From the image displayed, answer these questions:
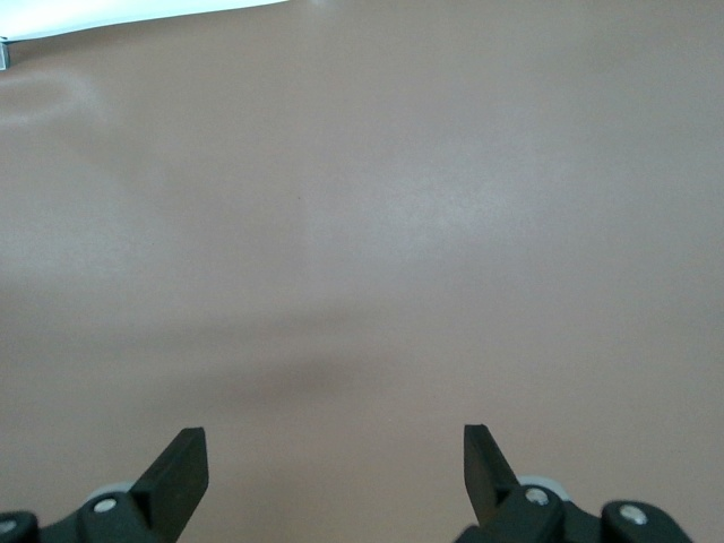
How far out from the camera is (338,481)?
662mm

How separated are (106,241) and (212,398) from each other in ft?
0.923

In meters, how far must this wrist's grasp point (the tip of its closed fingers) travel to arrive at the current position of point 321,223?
0.496

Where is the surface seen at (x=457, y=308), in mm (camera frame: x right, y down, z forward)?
(136, 51, 642)

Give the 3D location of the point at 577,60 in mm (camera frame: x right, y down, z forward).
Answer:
(302, -302, 615)

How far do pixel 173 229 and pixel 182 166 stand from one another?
9.2 cm

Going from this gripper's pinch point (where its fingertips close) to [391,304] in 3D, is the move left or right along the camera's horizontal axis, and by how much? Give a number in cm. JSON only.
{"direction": "right", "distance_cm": 5.1}

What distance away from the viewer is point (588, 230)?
0.630 meters

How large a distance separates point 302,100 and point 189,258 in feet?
0.932

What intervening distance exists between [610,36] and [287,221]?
0.527 m

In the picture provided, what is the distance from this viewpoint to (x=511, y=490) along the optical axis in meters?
0.117

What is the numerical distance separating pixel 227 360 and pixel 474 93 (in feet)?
1.739

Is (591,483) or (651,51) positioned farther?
(591,483)

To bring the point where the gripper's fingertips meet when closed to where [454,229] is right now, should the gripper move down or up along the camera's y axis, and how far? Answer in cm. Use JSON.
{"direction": "up", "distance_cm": 12.4}

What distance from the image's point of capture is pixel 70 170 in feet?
2.093

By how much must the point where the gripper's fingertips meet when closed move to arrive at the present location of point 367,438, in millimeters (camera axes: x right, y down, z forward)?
(14, 189, 493)

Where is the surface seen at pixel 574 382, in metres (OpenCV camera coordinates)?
(0.310, 0.163, 0.645)

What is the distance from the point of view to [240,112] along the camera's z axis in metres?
0.630

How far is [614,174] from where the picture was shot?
0.623 meters

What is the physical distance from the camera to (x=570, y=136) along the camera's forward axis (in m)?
0.622

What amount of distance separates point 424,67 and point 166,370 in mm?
584

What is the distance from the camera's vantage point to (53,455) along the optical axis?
0.665m

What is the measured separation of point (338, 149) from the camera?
2.071ft
